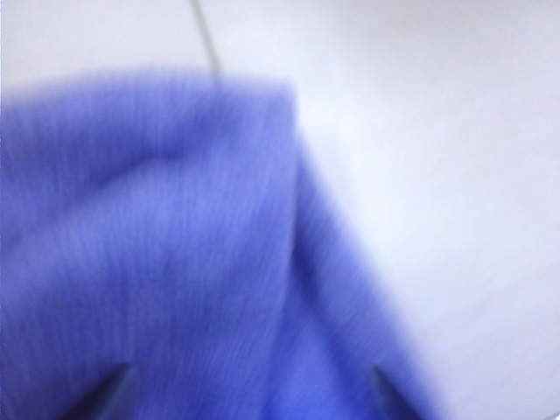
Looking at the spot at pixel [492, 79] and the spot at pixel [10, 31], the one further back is the spot at pixel [492, 79].
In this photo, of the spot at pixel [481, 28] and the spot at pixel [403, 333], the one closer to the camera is the spot at pixel [403, 333].
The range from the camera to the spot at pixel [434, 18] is 198 mm.
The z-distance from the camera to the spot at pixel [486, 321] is 162 mm.
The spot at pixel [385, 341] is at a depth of 150 mm.
